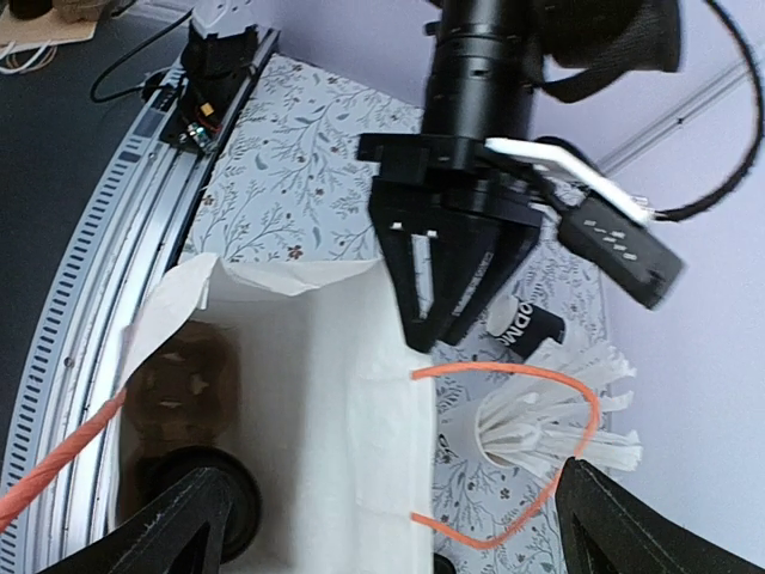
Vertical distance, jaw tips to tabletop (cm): 35
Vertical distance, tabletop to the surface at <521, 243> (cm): 32
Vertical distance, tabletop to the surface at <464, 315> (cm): 28
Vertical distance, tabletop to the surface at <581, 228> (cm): 36
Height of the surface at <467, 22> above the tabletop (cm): 37
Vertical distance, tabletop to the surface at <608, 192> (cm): 38
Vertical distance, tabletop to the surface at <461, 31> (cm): 36
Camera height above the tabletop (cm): 45
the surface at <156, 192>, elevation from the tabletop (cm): 0
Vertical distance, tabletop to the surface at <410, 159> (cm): 33
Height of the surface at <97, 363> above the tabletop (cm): 0
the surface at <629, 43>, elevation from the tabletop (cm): 42
